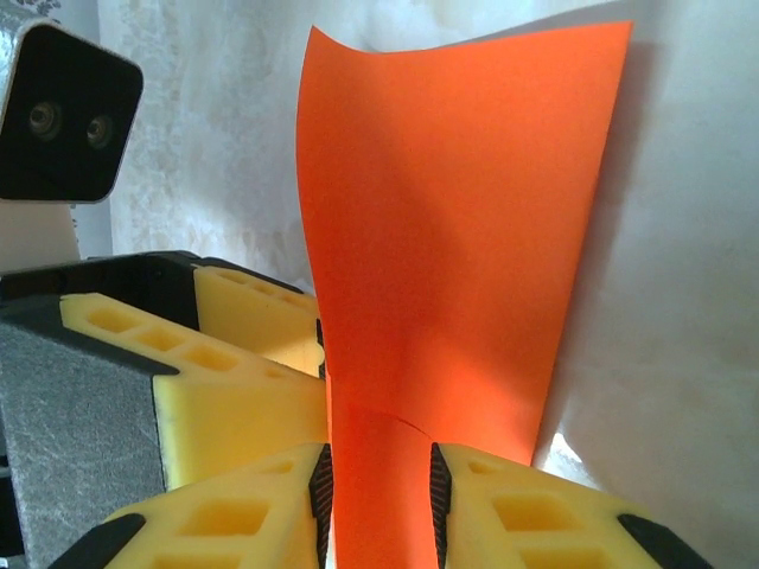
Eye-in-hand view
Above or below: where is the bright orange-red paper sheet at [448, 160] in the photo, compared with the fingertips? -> The bright orange-red paper sheet at [448, 160] appears above the fingertips in the photo.
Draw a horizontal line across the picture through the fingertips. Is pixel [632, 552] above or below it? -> Pixel [632, 552] appears below the fingertips in the picture.
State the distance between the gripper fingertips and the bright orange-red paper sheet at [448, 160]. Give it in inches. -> 2.7in from the fingertips.
